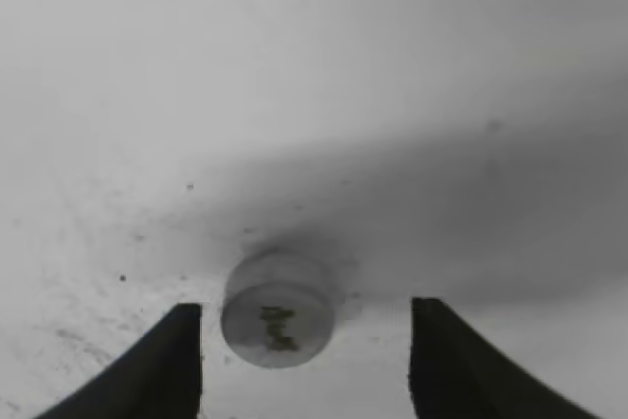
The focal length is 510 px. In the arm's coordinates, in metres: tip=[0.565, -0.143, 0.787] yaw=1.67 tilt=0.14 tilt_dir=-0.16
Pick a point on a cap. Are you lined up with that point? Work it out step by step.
Cap: at (278, 320)
Spot straight below the gripper: (309, 327)
Gap right in the image ≈ -0.007 m
Gap up in the image ≈ 0.003 m
Image right, in the arm's axes = (cos(yaw), sin(yaw)) = (cos(1.67), sin(1.67)) = (-0.099, 0.995)
Image up, in the arm's axes = (-sin(yaw), cos(yaw)) = (-0.995, -0.099)
Move = gap right × image right + gap up × image up = -0.007 × (-0.099, 0.995) + 0.003 × (-0.995, -0.099) = (-0.002, -0.007) m
Target = tip + move = (0.565, -0.143) + (-0.002, -0.007) = (0.563, -0.150) m
Length of the move = √((-0.002)² + (-0.007)²) = 0.007 m
Lined up (within 0.02 m)? 0.007 < 0.02, so yes
